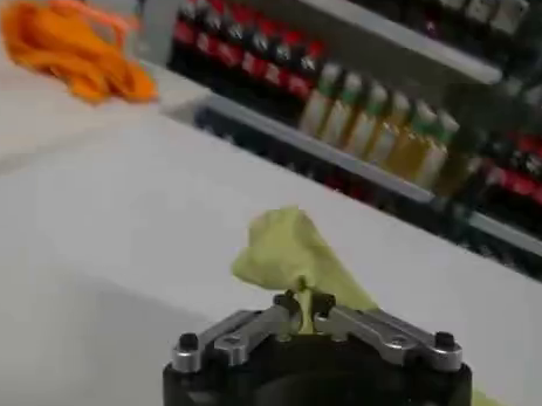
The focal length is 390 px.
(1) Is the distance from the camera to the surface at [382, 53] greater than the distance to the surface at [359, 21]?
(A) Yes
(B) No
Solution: (A) Yes
